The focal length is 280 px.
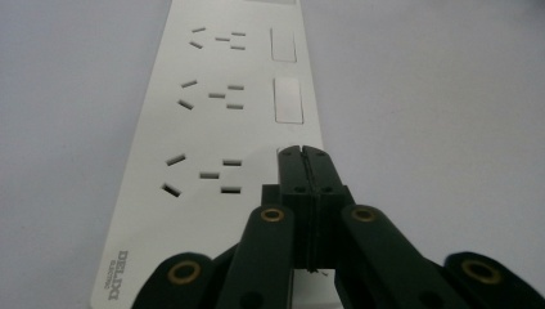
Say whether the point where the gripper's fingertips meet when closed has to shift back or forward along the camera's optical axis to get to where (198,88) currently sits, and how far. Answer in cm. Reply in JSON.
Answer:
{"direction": "forward", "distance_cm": 2.6}

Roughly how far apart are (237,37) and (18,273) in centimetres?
15.0

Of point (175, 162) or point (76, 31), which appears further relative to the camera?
point (76, 31)

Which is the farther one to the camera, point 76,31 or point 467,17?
point 467,17

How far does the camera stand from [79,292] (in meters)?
0.108

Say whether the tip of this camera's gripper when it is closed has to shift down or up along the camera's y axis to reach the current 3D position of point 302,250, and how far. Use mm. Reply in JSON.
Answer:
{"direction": "down", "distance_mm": 21}

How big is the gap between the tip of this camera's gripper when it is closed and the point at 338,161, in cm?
5.1

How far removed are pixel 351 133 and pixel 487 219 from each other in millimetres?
86

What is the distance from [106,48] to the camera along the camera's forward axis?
180 millimetres

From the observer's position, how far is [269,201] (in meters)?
0.086

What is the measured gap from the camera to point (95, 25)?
0.190 metres

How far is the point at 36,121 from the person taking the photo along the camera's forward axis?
146 mm

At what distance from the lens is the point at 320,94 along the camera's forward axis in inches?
7.19

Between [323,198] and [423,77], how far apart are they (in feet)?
0.573

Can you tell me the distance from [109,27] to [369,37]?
192 mm

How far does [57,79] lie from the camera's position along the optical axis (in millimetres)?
162

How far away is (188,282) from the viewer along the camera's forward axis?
0.055m

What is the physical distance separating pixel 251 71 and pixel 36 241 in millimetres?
124

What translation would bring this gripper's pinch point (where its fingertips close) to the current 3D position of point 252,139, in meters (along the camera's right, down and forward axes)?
(-0.019, -0.014, 0.014)

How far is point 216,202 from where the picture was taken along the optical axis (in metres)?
0.110

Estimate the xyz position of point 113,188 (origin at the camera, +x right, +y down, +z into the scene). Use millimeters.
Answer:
(-76, 16, 132)

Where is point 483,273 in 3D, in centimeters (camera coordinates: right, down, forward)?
(4.4, 2.5, 5.8)

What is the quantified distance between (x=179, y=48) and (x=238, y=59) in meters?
0.033

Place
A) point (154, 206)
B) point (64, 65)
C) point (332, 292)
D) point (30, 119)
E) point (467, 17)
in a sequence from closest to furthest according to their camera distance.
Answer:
point (332, 292), point (154, 206), point (30, 119), point (64, 65), point (467, 17)

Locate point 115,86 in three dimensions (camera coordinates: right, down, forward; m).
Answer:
(-0.093, -0.040, 0.164)

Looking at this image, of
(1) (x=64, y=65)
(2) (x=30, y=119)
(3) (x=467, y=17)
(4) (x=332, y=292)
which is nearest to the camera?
(4) (x=332, y=292)

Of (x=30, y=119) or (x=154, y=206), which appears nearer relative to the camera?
(x=154, y=206)
